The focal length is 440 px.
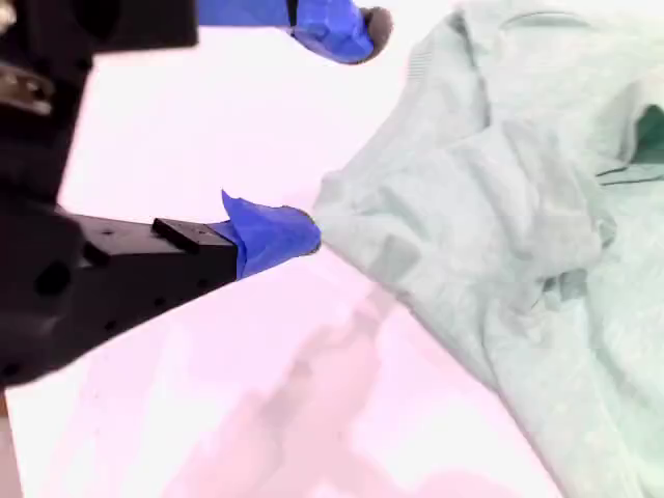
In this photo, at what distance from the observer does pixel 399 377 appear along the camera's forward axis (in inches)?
7.56

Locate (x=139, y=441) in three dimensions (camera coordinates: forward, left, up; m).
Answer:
(0.258, 0.122, -0.125)

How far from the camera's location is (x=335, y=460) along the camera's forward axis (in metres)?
0.196

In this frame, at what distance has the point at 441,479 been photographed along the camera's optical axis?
0.563ft

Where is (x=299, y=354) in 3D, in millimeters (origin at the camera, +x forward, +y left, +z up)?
(222, 28, -63)

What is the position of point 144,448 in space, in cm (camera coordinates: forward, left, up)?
(25.4, 11.7, -12.8)

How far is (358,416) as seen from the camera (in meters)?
0.196

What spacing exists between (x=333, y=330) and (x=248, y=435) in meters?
0.071

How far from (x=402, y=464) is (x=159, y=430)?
14.7 centimetres

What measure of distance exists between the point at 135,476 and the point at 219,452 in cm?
6.2

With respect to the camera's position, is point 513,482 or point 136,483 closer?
point 513,482

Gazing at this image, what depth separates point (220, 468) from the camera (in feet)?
0.735

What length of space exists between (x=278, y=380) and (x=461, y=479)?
97 mm

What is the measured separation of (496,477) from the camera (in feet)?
0.533

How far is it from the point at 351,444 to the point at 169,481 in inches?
4.37

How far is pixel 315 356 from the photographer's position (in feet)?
0.710

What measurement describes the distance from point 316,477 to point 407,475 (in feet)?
0.142

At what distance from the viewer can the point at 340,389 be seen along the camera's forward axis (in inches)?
8.06

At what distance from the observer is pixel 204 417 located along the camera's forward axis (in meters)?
0.239
